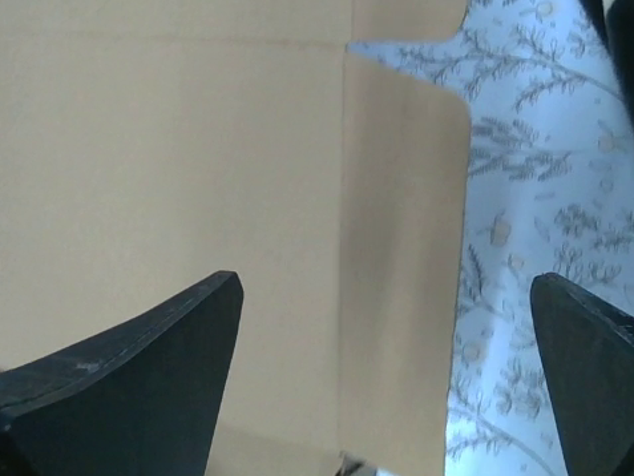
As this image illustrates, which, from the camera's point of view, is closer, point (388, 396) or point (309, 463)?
point (388, 396)

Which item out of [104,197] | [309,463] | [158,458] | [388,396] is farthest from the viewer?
[309,463]

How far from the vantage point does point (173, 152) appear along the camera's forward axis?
25.0 cm

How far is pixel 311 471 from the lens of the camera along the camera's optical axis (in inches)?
13.16

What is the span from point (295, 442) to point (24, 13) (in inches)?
8.86

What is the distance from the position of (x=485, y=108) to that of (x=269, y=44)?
15.7 centimetres

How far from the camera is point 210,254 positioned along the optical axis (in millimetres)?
260

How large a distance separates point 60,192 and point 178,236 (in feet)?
0.211

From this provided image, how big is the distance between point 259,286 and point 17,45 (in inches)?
5.89

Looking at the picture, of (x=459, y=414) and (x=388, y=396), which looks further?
(x=459, y=414)

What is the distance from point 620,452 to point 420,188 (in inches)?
4.82

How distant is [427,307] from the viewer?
211mm

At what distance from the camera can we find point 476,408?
0.307m

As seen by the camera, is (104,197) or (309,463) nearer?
(104,197)

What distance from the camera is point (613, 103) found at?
0.298 meters

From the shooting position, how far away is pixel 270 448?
13.57 inches

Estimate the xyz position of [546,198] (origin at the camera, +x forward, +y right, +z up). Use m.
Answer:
(0.305, 0.128, 0.022)

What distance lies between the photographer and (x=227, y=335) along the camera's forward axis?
0.468 feet

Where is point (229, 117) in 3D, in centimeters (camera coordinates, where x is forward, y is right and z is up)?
(23.4, -3.4, 4.8)

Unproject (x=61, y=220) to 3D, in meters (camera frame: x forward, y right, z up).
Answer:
(0.288, -0.120, 0.009)

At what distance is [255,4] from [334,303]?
122 mm

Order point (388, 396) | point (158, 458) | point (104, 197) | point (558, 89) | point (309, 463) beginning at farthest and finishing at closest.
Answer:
point (309, 463) → point (558, 89) → point (104, 197) → point (388, 396) → point (158, 458)

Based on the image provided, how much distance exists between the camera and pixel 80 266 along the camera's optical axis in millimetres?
294
